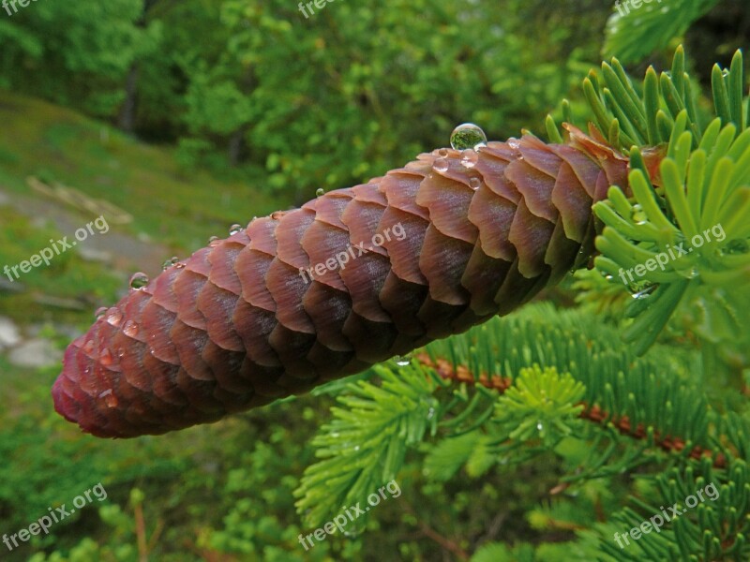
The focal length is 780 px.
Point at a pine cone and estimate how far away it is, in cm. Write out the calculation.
Position in the image: (338, 286)
Edges: (57, 403), (624, 169)
Size in the image = sqrt((624 - 57)**2 + (403 - 169)**2) = 613 px
Physical size ~ 11.0 cm
Depth = focal length * physical size / size in the image = 780 * 11.0 / 613 = 14.0 cm
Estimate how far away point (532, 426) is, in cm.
18.3
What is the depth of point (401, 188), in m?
0.14
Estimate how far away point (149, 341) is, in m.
0.15
